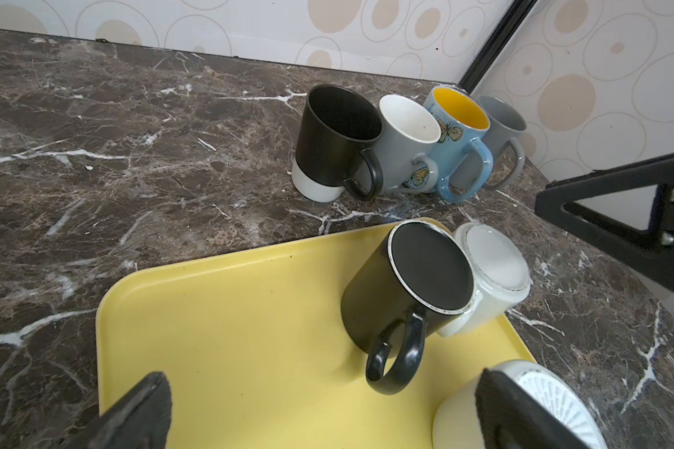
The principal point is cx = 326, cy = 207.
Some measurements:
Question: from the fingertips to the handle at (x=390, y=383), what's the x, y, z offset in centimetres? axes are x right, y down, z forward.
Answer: [4.7, 6.2, 12.8]

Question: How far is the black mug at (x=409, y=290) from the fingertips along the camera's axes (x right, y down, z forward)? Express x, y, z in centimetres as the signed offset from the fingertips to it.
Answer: [6.1, 0.2, 13.3]

